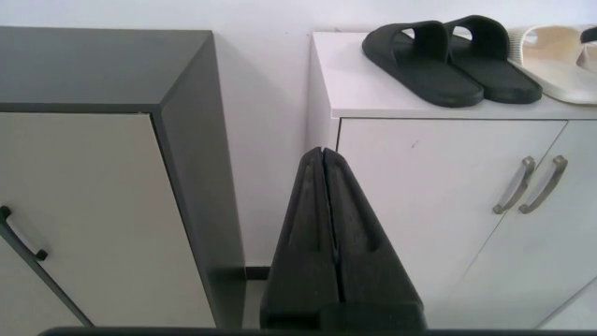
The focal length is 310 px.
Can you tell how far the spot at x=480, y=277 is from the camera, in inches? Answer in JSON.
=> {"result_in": 20.5}
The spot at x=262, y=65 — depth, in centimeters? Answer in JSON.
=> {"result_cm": 52.5}
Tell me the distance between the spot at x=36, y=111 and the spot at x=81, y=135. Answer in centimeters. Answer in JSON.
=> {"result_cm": 4.2}
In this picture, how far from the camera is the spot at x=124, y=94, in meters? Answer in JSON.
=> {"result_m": 0.318}
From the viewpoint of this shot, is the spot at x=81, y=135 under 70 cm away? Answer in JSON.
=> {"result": true}
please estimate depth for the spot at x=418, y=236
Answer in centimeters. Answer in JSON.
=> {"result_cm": 42.9}
